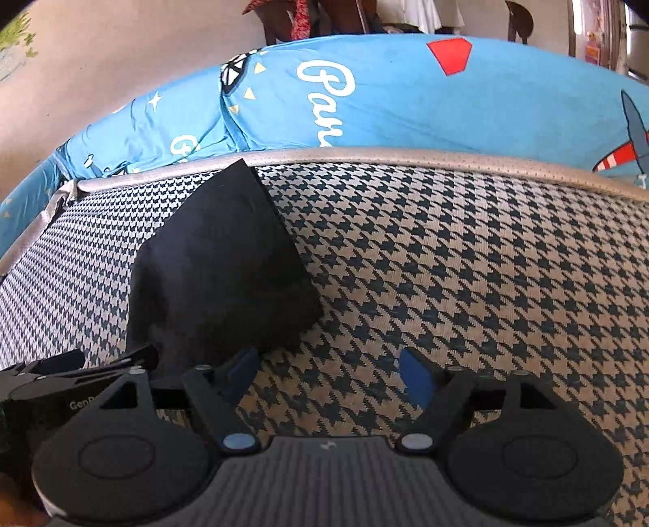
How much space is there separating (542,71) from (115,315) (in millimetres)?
625

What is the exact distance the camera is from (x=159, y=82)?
43.52 inches

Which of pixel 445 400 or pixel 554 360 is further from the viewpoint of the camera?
pixel 554 360

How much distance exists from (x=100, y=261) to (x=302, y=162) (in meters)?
0.359

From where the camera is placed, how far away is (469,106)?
31.2 centimetres

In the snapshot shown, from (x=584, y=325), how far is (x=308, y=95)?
431 millimetres

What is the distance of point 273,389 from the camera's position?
0.213 meters

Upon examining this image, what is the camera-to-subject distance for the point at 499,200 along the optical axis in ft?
0.936

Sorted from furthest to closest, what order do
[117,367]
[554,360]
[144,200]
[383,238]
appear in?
[144,200] > [383,238] > [554,360] > [117,367]

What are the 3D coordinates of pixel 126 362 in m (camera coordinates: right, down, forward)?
(-0.133, 0.054, 0.163)

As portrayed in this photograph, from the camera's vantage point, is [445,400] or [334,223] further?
[334,223]

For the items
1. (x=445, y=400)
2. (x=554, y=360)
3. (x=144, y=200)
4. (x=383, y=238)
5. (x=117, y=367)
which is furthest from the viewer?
(x=144, y=200)

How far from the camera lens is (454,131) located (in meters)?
0.338

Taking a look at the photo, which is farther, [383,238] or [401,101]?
[401,101]

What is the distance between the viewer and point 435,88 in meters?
0.315

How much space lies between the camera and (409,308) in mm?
234

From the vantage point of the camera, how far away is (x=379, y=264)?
0.266 meters

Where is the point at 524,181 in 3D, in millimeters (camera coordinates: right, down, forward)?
(247, -126, 306)

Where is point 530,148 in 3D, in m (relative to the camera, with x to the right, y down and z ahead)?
(0.271, -0.176, 0.307)

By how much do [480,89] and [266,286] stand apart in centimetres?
35.5

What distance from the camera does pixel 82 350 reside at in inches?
10.73

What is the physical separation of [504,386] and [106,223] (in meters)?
0.628

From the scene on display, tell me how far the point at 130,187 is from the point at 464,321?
0.675 m
